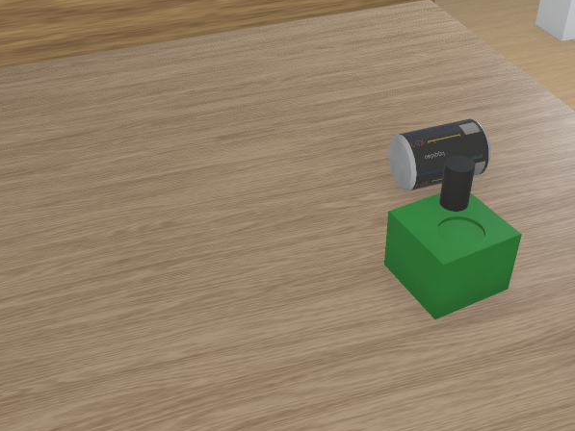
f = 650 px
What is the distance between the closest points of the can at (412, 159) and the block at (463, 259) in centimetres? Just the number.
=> 8.0
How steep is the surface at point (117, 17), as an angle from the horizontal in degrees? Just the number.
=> 90
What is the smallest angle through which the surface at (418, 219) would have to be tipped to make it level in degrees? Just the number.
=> 0
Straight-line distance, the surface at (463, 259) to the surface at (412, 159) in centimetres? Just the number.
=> 20.0
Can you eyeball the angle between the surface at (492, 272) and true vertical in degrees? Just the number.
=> 0
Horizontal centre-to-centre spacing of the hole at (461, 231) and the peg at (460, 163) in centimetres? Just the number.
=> 4.7
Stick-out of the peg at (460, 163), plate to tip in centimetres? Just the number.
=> 5.1
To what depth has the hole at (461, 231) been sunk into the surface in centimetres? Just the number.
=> 0.4
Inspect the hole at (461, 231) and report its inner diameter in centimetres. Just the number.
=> 4.8
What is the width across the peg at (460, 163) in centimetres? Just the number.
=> 3.0
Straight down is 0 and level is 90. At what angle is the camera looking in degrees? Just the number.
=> 51
